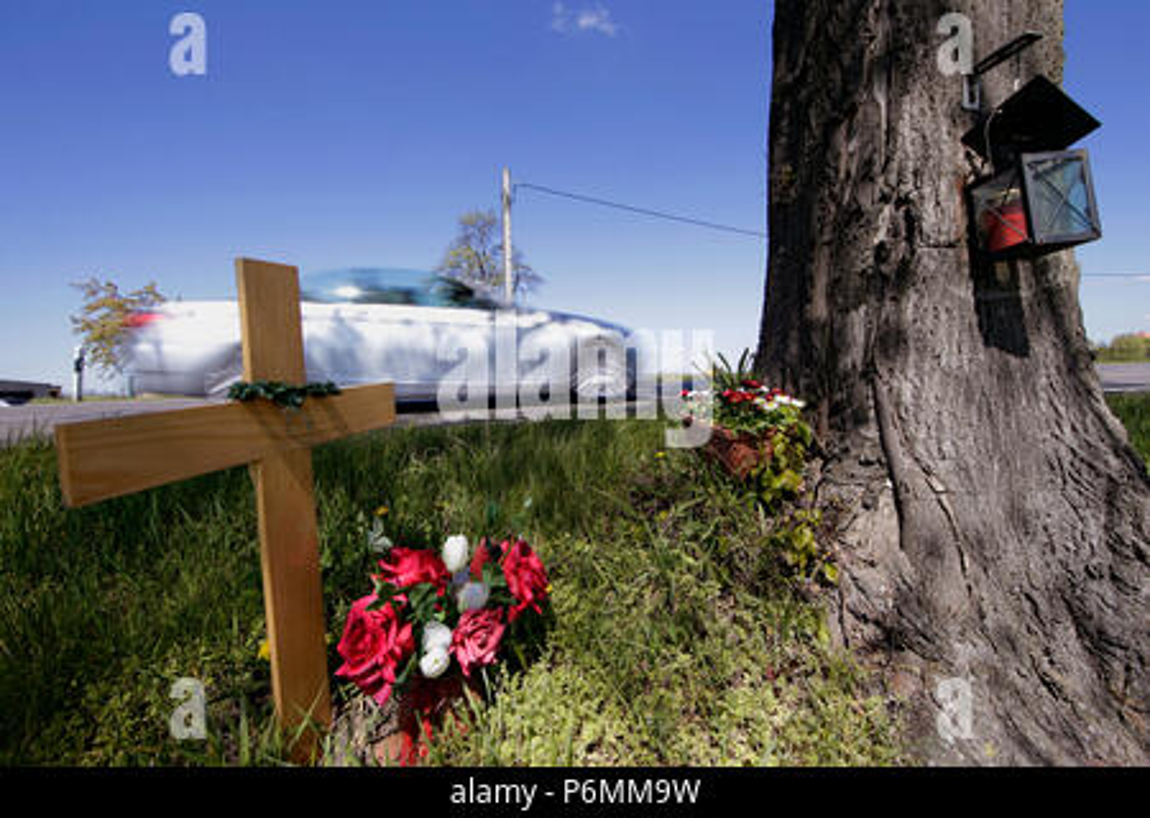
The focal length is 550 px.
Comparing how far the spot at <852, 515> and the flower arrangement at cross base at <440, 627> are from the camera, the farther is the spot at <852, 515>.
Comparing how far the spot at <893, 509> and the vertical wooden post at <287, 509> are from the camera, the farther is the spot at <893, 509>.
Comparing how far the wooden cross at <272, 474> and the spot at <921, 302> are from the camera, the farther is the spot at <921, 302>.
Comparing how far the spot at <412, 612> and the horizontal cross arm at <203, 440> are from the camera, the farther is the spot at <412, 612>.
